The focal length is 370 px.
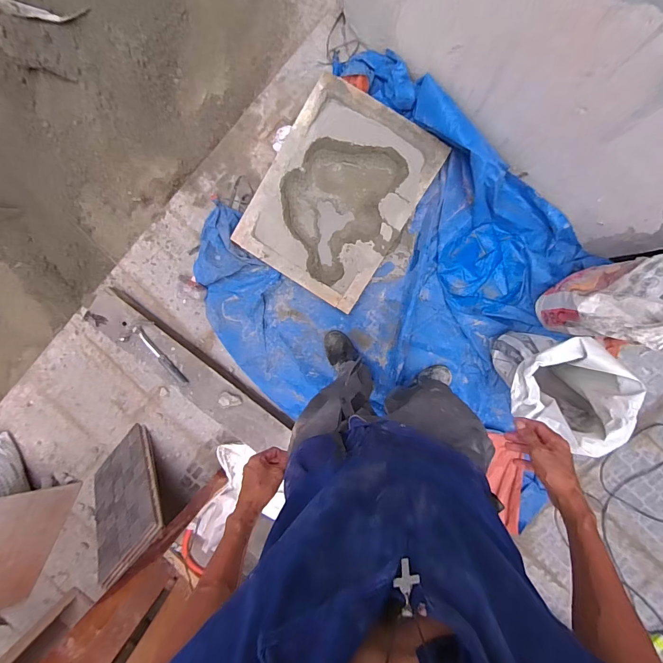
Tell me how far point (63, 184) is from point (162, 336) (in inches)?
27.82

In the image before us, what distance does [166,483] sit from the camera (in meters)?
1.437

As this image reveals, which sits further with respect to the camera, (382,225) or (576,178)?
(382,225)

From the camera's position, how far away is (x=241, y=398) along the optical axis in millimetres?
1309

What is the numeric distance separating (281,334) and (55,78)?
47.63 inches

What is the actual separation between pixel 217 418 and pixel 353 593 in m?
1.186

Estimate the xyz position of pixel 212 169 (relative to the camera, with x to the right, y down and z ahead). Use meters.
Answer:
(-0.436, -0.596, 1.370)

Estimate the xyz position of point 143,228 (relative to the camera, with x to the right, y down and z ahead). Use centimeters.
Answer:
(-72.1, -39.4, 143.4)

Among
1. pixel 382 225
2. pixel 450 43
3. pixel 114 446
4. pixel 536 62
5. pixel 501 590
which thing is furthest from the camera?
pixel 114 446

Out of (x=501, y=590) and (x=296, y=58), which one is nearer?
(x=501, y=590)

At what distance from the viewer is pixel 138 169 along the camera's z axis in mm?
1394

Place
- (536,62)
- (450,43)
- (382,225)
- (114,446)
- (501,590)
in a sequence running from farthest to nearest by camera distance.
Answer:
(114,446)
(382,225)
(450,43)
(536,62)
(501,590)

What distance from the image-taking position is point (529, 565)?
4.301 feet

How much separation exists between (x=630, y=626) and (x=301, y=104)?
4.946 feet

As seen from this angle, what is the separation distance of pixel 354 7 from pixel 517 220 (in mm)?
843

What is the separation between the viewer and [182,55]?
4.410 ft

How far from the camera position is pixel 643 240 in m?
1.026

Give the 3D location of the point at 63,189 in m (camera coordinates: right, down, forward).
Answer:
(-1.007, -0.531, 1.402)

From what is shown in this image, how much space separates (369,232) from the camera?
1.291 metres

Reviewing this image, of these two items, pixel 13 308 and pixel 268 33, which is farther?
pixel 13 308

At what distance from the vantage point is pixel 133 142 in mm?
1359

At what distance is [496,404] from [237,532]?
3.574 feet

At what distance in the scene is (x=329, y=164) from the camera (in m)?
1.278
